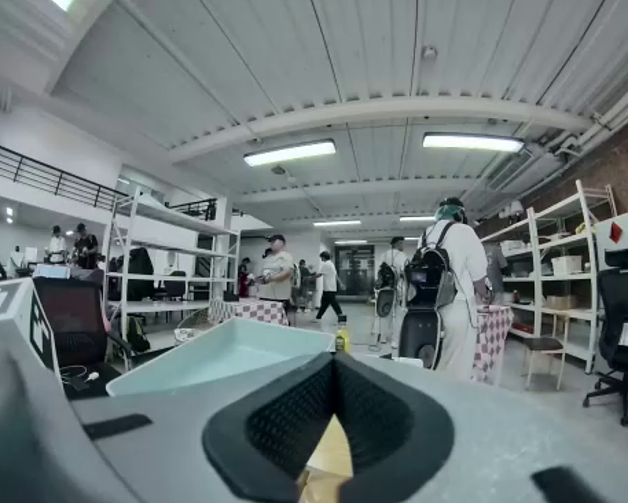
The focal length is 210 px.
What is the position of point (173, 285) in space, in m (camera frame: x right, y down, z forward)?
(-2.376, 0.564, 3.196)

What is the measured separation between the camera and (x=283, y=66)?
5.069ft

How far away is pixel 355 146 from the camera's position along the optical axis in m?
2.77

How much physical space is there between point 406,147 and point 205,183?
3.63 meters

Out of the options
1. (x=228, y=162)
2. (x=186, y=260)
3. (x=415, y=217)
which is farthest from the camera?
(x=186, y=260)

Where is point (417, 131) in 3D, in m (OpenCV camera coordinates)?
(1.305, -1.569, 2.270)

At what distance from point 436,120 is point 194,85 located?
2746 millimetres

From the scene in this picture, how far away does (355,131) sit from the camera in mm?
2448

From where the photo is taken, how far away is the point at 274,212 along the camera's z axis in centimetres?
556.2

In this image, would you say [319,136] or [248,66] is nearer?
[248,66]

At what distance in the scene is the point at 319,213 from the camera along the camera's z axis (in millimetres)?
5503

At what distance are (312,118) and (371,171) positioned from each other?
1.76 meters

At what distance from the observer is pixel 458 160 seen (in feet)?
8.90

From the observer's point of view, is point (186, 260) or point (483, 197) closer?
point (483, 197)

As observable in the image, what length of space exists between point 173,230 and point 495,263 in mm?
7231

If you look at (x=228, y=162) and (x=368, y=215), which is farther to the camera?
(x=368, y=215)

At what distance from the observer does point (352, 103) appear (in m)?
1.90

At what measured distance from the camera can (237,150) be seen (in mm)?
2919

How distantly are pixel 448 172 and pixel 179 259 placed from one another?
7105mm

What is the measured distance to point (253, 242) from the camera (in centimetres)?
611.4

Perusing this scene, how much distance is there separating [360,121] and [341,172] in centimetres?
131.5

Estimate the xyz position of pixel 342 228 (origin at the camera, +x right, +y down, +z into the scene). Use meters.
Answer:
(0.780, -0.620, 5.579)

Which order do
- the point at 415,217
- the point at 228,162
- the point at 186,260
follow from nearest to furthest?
the point at 228,162, the point at 415,217, the point at 186,260
